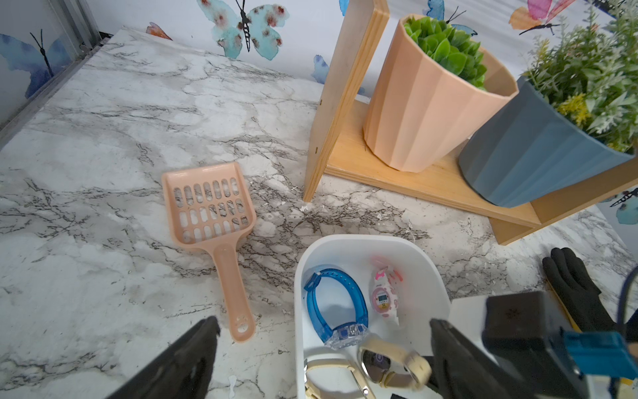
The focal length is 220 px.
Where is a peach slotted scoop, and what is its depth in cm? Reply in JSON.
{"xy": [207, 197], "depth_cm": 28.6}
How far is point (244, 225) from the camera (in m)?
0.278
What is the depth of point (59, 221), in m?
0.227
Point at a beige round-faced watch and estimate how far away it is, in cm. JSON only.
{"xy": [344, 362], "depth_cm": 21.8}
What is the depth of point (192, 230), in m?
0.259
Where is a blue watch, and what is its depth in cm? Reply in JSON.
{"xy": [349, 334], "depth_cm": 21.6}
